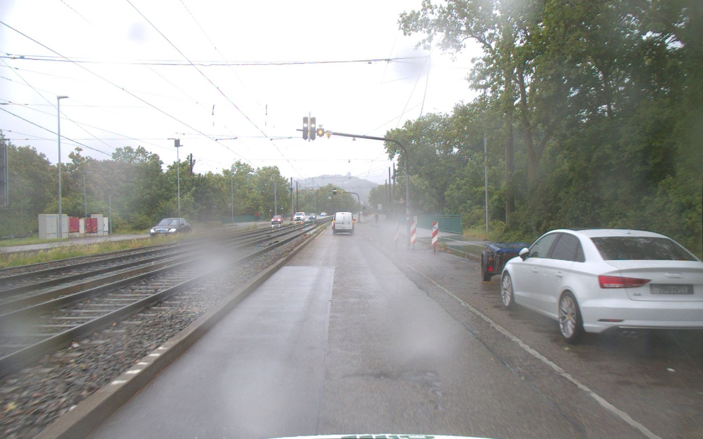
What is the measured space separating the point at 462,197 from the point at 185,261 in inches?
1225

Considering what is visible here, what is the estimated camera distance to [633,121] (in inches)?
659

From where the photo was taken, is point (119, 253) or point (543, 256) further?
point (119, 253)

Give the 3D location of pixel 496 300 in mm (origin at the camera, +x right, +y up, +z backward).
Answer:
(2559, -1476, -10854)

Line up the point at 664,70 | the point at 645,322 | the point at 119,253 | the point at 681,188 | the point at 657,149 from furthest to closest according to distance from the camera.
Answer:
the point at 119,253 → the point at 664,70 → the point at 657,149 → the point at 681,188 → the point at 645,322

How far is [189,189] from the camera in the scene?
73923mm

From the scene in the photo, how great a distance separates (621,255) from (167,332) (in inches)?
213

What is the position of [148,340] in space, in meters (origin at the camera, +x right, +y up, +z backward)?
(-2.42, -1.38, -6.86)

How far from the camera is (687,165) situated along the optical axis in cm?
1467

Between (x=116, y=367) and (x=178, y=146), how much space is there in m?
29.3

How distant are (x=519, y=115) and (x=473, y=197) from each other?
80.3 ft

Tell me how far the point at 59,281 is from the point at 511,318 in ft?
33.3

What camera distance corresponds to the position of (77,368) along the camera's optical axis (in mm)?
5844

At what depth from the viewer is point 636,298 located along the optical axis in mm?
6642

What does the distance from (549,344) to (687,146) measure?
32.5 ft

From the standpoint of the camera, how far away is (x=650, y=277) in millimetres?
6022

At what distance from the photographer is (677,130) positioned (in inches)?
639

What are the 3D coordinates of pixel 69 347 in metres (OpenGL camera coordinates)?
(-3.37, -1.47, -6.92)

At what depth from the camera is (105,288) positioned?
39.0 feet

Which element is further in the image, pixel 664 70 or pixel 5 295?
pixel 664 70

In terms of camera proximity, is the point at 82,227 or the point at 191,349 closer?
the point at 191,349

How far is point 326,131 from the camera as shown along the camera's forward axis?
31.0 metres

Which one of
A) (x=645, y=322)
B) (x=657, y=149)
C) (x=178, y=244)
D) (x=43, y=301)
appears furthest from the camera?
(x=178, y=244)
